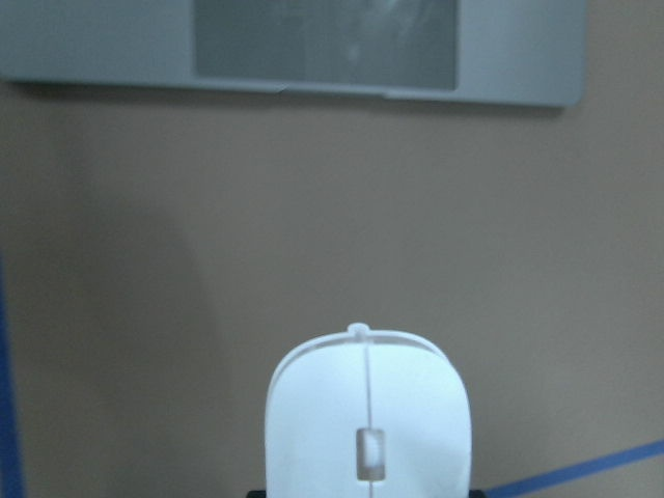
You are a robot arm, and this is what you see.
* **the point at (46, 324) distance from viewpoint:** 21.9 cm
* **dist the point at (627, 383) to the point at (595, 446):** 4.7 cm
* **camera-to-point at (574, 452) distance:** 31.2 cm
